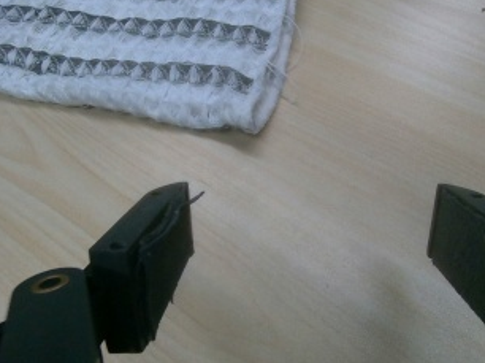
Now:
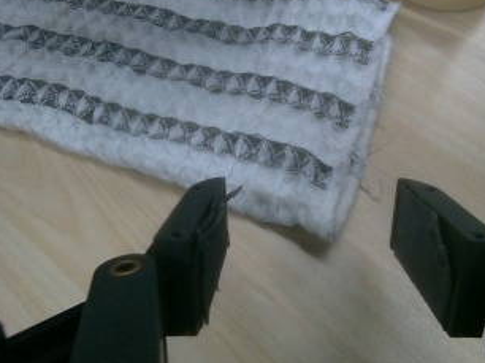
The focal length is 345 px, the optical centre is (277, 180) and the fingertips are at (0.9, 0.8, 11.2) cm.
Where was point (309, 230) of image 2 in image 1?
[234, 124]
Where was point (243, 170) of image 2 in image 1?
[176, 89]
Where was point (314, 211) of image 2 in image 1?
[235, 107]
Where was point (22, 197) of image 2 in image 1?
out of view
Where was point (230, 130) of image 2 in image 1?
[164, 62]
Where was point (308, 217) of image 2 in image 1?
[231, 113]
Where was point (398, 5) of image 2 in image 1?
out of view
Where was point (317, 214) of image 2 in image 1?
[238, 109]
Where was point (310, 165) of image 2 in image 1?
[233, 78]
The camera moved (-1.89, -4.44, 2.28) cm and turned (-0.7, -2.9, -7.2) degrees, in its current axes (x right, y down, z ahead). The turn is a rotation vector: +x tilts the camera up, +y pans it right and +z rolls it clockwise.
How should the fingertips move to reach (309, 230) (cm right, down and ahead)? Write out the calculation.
In image 1: (234, 124)
Lens distortion: small
Corrected for the turn = (234, 124) rotated by (0.7, 2.9, 7.2) degrees = (259, 116)
Shift in y = 116 - 230 = -114 px
Pixels from centre = 116 - 180 = -64 px
Depth = (focal length * move down - pixels from centre * move ahead) / shift = (345 * (-4.44) - (-64) * 2.28) / (-114) = (-1531.8 - (-145.92)) / (-114) = -1385.88 / (-114) = 12.2 cm
Right of the camera = (x - centre x) * depth / focal length = (309 - 277) * 12.2 / 345 = 1.1 cm
Down from the camera = (y - centre y) * depth / focal length = (230 - 180) * 12.2 / 345 = 1.8 cm
From the fingertips = (right, down, depth) - fingertips = (1.1, 1.8, 12.2) - (0.9, 0.8, 11.2) = (0.2, 1.0, 1.0) cm
Between the fingers? maybe
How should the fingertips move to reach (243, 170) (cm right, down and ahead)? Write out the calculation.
In image 1: (176, 89)
Lens distortion: small
Corrected for the turn = (176, 89) rotated by (0.7, 2.9, 7.2) degrees = (207, 75)
Shift in y = 75 - 170 = -95 px
Pixels from centre = 75 - 180 = -105 px
Depth = (focal length * move down - pixels from centre * move ahead) / shift = (345 * (-4.44) - (-105) * 2.28) / (-95) = (-1531.8 - (-239.4)) / (-95) = -1292.4 / (-95) = 13.6 cm
Right of the camera = (x - centre x) * depth / focal length = (243 - 277) * 13.6 / 345 = -1.3 cm
Down from the camera = (y - centre y) * depth / focal length = (170 - 180) * 13.6 / 345 = -0.4 cm
From the fingertips = (right, down, depth) - fingertips = (-1.3, -0.4, 13.6) - (0.9, 0.8, 11.2) = (-2.2, -1.2, 2.4) cm
Between the fingers? no
